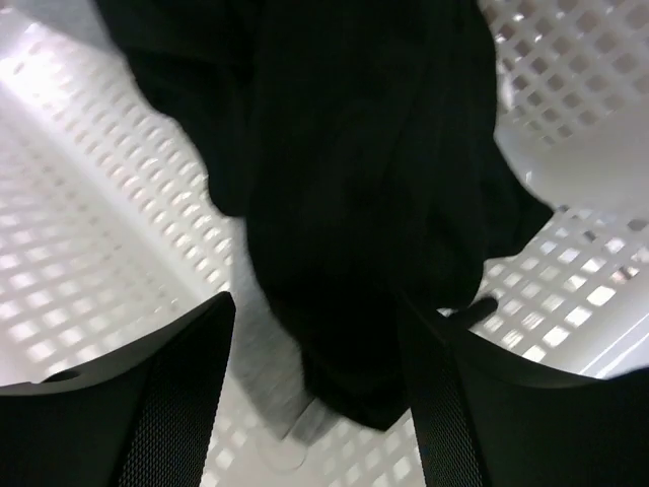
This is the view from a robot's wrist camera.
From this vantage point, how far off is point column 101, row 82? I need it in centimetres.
22.3

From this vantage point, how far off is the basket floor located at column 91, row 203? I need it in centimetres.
21.4

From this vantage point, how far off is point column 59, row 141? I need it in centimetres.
22.1

